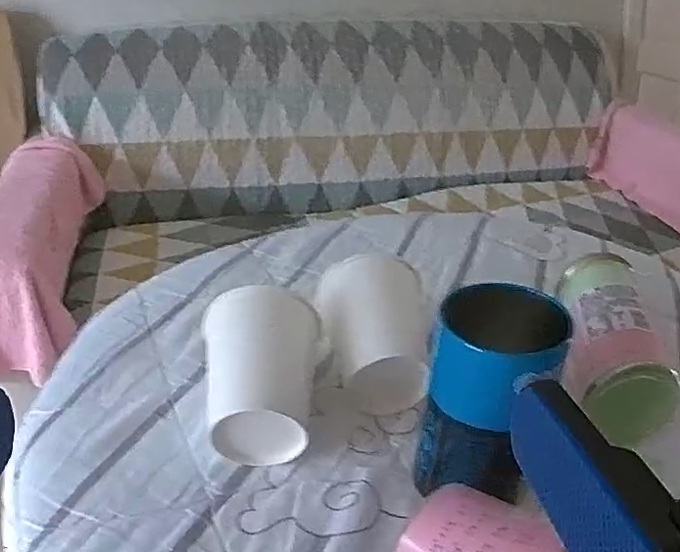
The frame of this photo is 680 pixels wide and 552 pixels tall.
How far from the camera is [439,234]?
57.1cm

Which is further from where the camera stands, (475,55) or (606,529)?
(475,55)

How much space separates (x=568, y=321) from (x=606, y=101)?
5.221ft

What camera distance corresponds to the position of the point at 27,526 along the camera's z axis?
0.894 ft

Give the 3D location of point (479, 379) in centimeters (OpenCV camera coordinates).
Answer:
(6.1, 4.5, 25.5)

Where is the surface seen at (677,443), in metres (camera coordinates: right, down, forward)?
(0.218, 0.111, 0.334)

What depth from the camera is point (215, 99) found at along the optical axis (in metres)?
1.336

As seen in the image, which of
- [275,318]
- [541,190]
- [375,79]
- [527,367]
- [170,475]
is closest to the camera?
[527,367]

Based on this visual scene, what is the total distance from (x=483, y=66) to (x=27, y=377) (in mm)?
1305

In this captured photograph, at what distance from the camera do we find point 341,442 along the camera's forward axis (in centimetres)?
34.4

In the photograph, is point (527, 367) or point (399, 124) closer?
point (527, 367)

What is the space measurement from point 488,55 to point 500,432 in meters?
1.448

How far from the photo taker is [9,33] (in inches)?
48.57

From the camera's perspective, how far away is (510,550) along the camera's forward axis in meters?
0.217

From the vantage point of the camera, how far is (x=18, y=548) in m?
0.264

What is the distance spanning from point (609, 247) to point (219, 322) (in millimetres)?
409

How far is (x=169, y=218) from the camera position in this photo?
1379mm

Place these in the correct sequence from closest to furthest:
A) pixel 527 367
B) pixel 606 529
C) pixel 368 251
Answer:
pixel 606 529, pixel 527 367, pixel 368 251

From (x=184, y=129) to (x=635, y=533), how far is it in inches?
53.84

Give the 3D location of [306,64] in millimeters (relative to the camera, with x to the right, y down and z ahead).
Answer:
(-75, -509, 1391)

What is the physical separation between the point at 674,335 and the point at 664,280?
0.286ft

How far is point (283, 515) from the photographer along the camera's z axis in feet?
0.972

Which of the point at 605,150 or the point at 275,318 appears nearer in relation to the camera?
the point at 275,318
